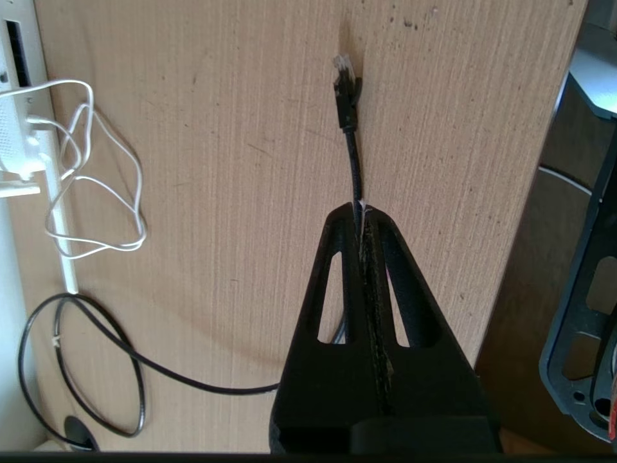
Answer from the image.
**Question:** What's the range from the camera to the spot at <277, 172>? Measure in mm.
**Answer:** 294 mm

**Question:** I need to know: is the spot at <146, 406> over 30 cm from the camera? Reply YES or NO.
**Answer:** YES

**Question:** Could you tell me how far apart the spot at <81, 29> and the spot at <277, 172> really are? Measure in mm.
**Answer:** 239 mm

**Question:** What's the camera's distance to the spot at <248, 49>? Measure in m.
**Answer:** 0.285 m

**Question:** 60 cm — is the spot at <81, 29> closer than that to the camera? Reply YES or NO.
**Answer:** YES

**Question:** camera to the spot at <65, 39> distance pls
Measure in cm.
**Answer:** 38.3 cm

